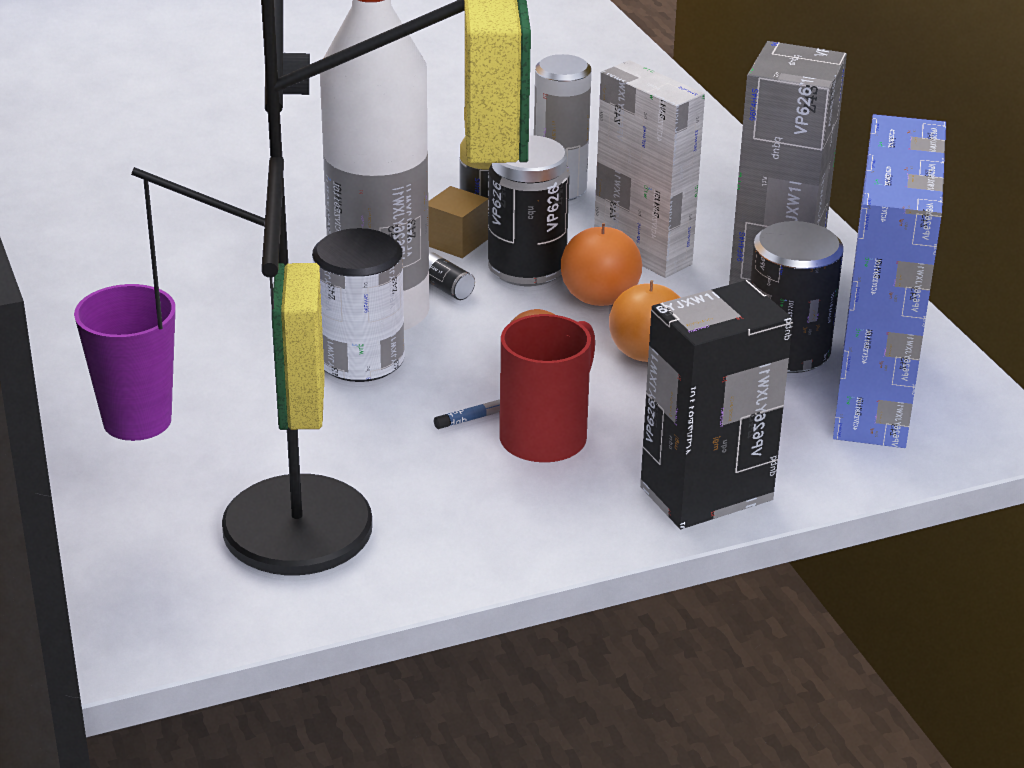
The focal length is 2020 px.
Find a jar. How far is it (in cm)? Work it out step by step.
Pixel: (529, 215)
Opposite edges: (488, 210), (567, 210)
Apparent size = 567 - 488 = 79 px
True size ≈ 7.0 cm
Depth = focal length × true size / apparent size = 2020 × 7.0 / 79 = 179.0 cm
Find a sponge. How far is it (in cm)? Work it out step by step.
Pixel: (298, 346)
Opposite edges: (294, 263), (301, 429)
Apparent size = √((301 - 294)² + (429 - 263)²) = 166 px
True size ≈ 10.5 cm
Depth = focal length × true size / apparent size = 2020 × 10.5 / 166 = 127.8 cm
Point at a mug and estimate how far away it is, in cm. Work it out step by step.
Pixel: (545, 388)
Opposite edges: (546, 461), (548, 314)
Apparent size = √((548 - 546)² + (461 - 314)²) = 147 px
True size ≈ 11.7 cm
Depth = focal length × true size / apparent size = 2020 × 11.7 / 147 = 160.8 cm
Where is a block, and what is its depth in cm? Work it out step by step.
Pixel: (457, 221)
Opposite edges: (458, 188), (458, 256)
Apparent size = 256 - 188 = 68 px
True size ≈ 6.5 cm
Depth = focal length × true size / apparent size = 2020 × 6.5 / 68 = 193.1 cm
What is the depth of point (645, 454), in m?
1.547
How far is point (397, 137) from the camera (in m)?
1.647
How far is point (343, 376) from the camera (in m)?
1.681
